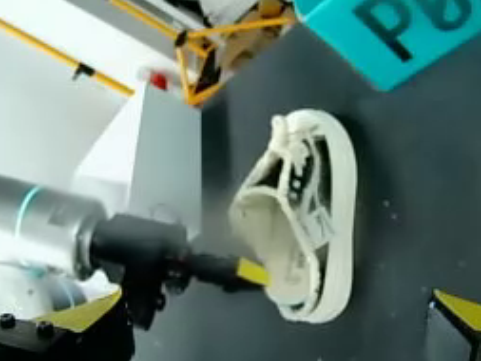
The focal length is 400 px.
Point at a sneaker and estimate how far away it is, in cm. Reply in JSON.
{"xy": [293, 204], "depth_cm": 39.5}
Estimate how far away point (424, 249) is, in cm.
36.6
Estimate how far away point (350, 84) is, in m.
0.535
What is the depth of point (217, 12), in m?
2.684
